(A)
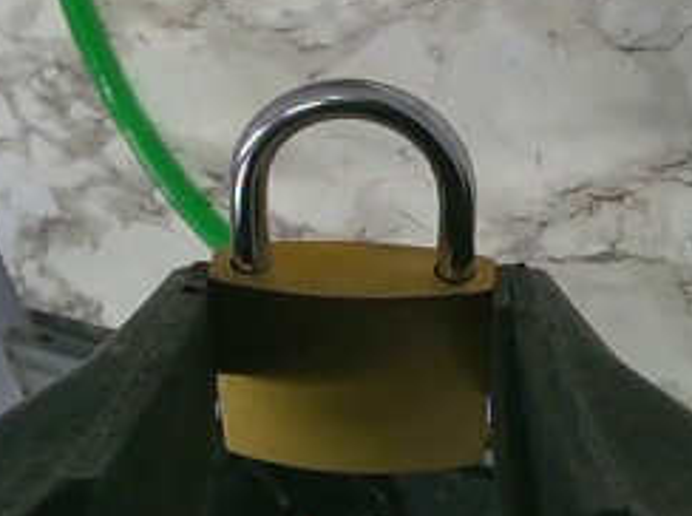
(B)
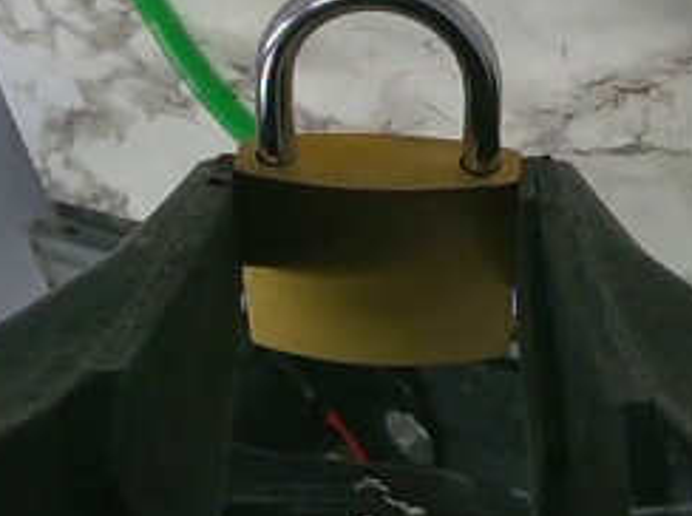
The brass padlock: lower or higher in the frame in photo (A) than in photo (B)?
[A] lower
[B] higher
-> A
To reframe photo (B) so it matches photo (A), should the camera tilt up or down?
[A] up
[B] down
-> A
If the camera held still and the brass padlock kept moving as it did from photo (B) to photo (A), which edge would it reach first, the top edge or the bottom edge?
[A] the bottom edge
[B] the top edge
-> A
